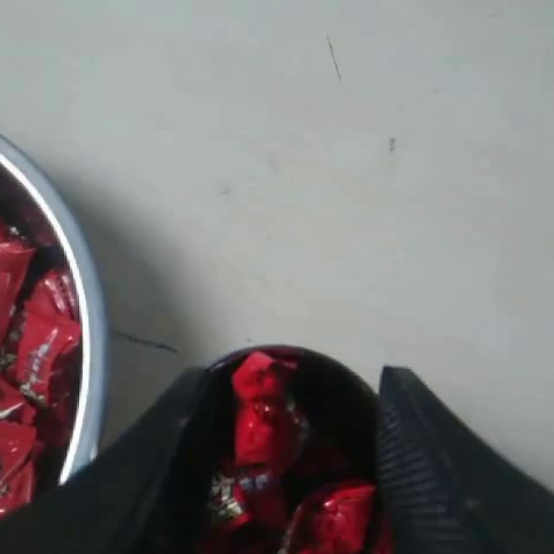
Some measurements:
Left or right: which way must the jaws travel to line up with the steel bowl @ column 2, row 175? Left for the steel bowl @ column 2, row 175.
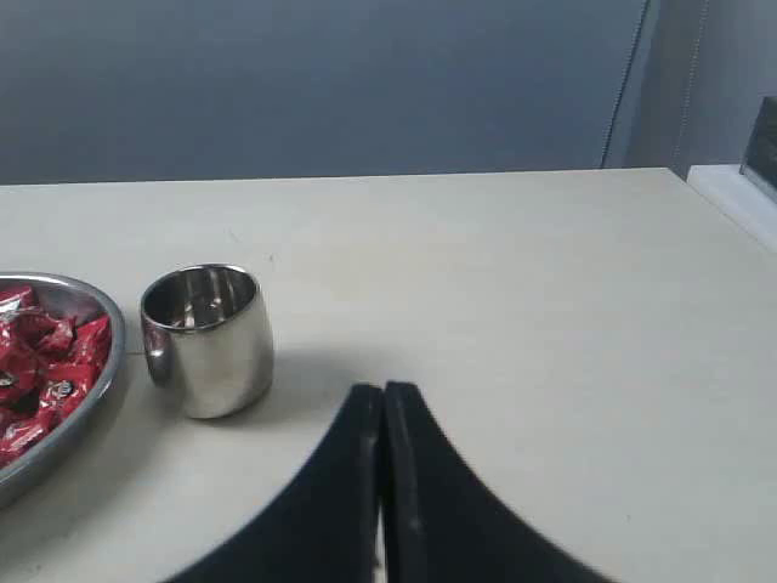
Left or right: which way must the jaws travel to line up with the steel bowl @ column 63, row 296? Left for the steel bowl @ column 63, row 296.
